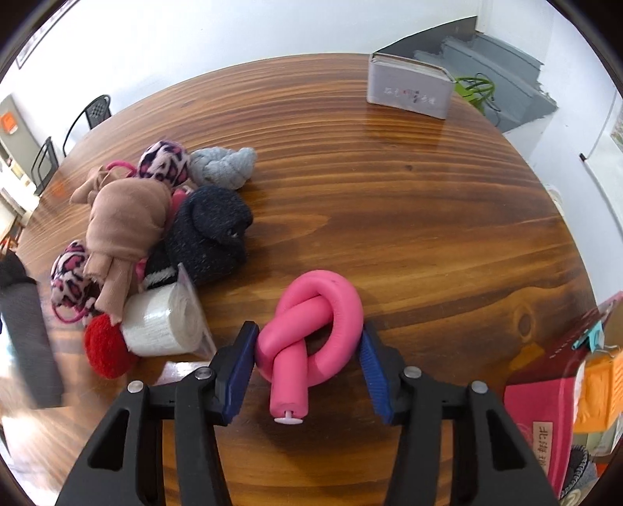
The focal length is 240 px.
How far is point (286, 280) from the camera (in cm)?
14.5
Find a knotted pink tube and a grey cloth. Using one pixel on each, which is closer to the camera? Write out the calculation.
Knotted pink tube: pixel (319, 297), depth ≈ 11.7 cm
Grey cloth: pixel (224, 167), depth ≈ 15.2 cm
Compare the depths: 11.7 < 15.2
Closer: knotted pink tube
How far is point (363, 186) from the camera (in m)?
0.175
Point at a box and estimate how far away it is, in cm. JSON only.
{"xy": [399, 81], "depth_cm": 20.4}
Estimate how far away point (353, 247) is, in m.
0.151
